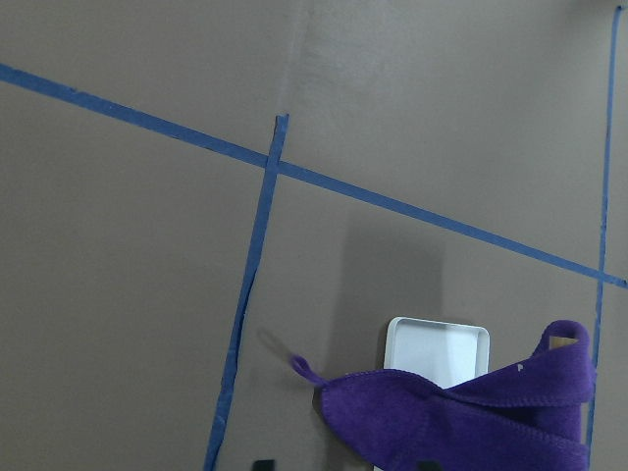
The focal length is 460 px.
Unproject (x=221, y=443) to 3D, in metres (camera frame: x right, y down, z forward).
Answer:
(-0.062, 0.137, 0.304)

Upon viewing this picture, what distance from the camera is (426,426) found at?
0.33 metres

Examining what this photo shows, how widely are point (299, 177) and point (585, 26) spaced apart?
43.1cm

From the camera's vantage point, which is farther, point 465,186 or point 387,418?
point 465,186

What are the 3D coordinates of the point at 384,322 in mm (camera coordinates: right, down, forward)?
(57, 68, 371)

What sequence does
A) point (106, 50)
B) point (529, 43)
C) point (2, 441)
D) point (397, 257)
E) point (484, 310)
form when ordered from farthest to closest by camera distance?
point (529, 43) > point (484, 310) > point (397, 257) > point (106, 50) > point (2, 441)

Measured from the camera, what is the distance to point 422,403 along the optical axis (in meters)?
0.34

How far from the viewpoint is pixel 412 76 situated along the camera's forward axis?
15.99 inches

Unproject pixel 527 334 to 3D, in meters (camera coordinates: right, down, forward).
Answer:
(0.209, 0.094, 0.448)

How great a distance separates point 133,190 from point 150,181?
0.040 feet

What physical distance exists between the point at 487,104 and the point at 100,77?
34.4cm

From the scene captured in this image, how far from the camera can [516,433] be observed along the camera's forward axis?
0.28 metres

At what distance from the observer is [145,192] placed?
0.29m

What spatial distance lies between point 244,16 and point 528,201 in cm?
32.3

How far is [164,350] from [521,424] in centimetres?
22.6

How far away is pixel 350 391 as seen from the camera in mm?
344

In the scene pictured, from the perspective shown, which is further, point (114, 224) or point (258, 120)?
point (258, 120)

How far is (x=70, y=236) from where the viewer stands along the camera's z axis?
27.2 cm

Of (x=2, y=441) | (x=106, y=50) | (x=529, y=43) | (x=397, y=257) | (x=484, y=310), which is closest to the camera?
(x=2, y=441)

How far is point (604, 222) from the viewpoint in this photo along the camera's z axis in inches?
20.50

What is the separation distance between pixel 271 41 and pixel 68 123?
15.6 cm

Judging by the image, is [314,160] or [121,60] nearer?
[121,60]

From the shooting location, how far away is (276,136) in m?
0.34
